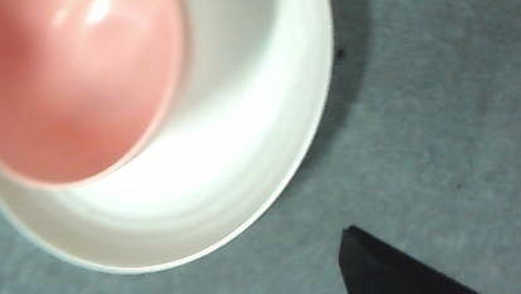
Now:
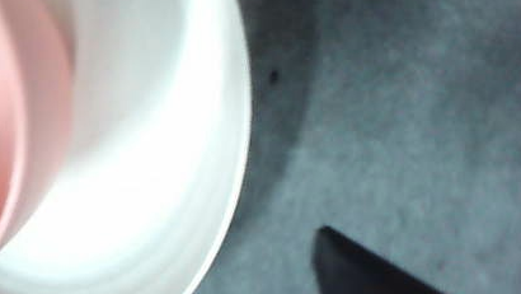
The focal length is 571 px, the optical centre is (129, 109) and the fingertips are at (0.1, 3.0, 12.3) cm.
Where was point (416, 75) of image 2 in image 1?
[443, 51]
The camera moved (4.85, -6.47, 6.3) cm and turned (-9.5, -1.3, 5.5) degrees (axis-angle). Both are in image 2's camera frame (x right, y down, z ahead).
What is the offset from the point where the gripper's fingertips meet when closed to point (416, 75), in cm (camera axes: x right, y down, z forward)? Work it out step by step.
In image 1: (443, 51)
Lens distortion: small
Corrected for the turn = (443, 51) rotated by (9.5, 1.3, -5.5) degrees = (460, -81)
Parallax in y = -81 - 75 = -156 px
Pixels from centre = -81 - 109 = -190 px
Depth = (focal length × move down - pixels from centre × move ahead) / parallax = (571 × (-6.47) - (-190) × 6.3) / (-156) = (-3694.37 - (-1197)) / (-156) = -2497.37 / (-156) = 16.0 cm
Right of the camera = (x - centre x) × depth / focal length = (416 - 129) × 16.0 / 571 = 8.0 cm
Down from the camera = (y - centre y) × depth / focal length = (75 - 109) × 16.0 / 571 = -1.0 cm
Offset = (right, down, depth) - fingertips = (8.0, -1.0, 16.0) - (0.1, 3.0, 12.3) = (7.9, -4.0, 3.7) cm
Would closing now pinch that exact spot? no
